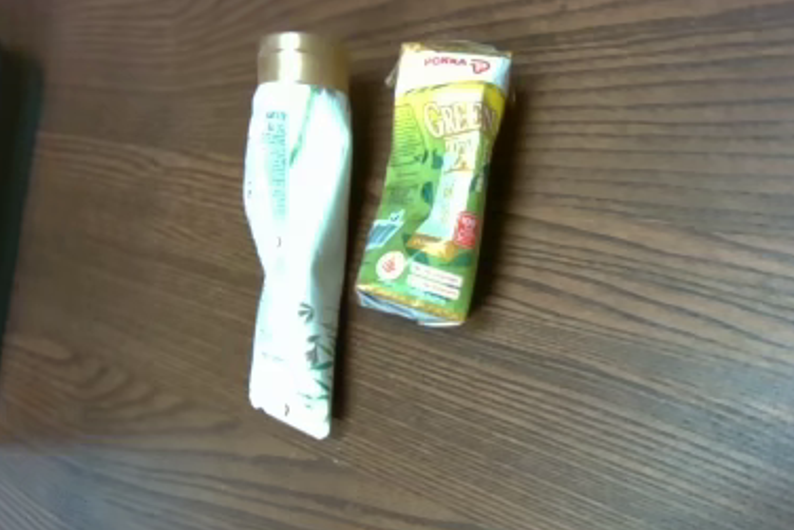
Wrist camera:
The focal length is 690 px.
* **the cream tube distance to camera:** 35.7 centimetres
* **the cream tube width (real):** 4.6 centimetres
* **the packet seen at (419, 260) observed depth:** 32.3 centimetres
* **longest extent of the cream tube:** 21.0 centimetres
